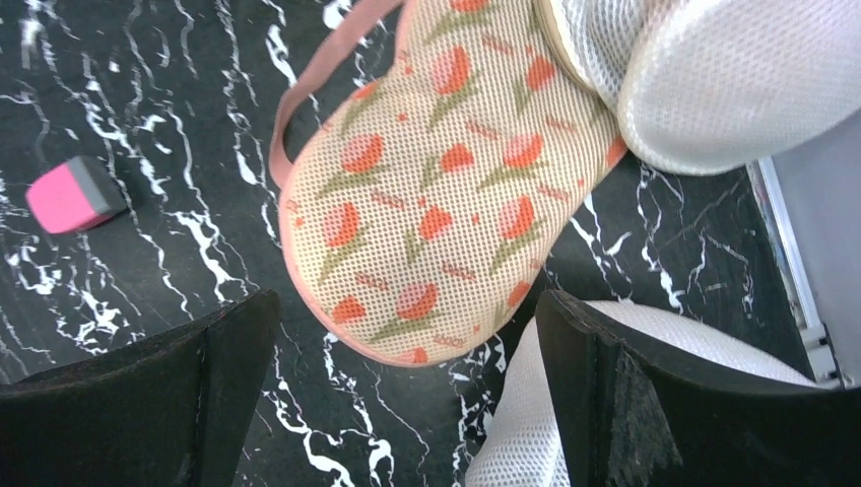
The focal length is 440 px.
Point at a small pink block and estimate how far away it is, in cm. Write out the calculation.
Location: (73, 197)
Opposite edges: (55, 167), (91, 227)
Size in the image = √((91 - 55)² + (227 - 167)²) = 70 px
Real size ≈ 4.6 cm
Depth = focal length · real size / size in the image = 440 · 4.6 / 70 = 28.9 cm
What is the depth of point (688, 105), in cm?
23.9
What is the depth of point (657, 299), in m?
0.33
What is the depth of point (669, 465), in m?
0.07
